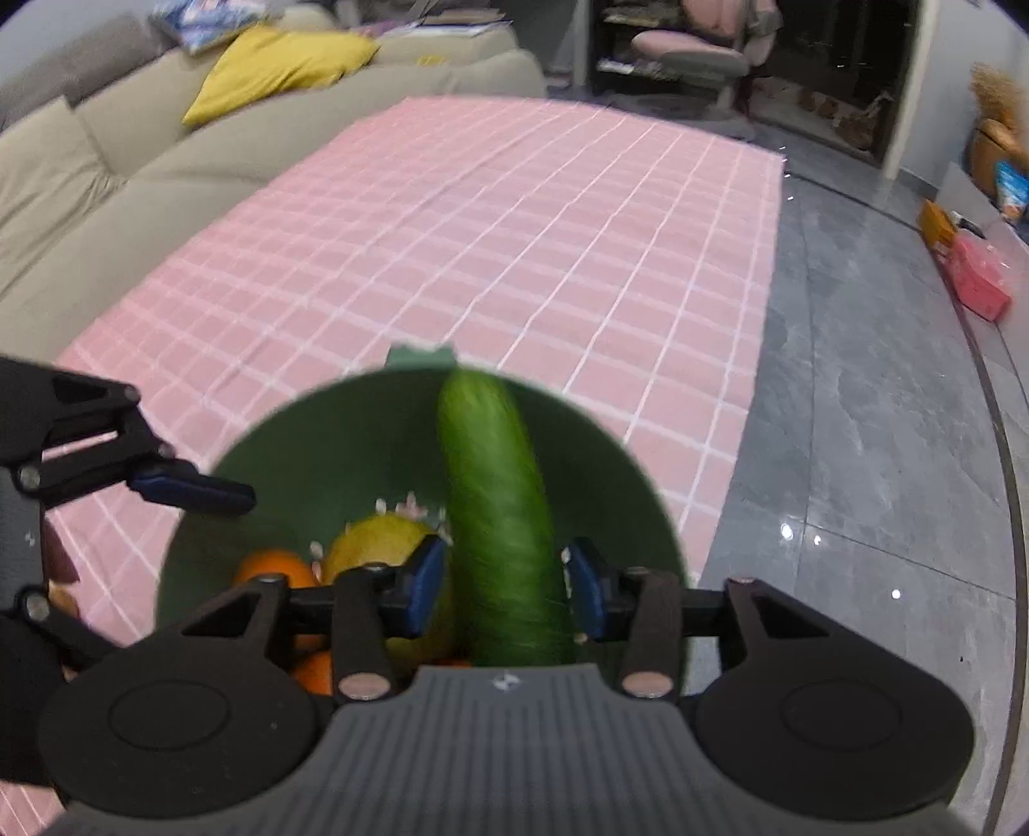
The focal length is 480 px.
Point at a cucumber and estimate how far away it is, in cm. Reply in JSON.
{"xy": [512, 611], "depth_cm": 12.7}
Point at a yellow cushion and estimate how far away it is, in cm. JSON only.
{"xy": [265, 62], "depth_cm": 85.5}
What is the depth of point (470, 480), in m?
0.146
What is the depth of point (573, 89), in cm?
204.9
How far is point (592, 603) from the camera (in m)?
0.101
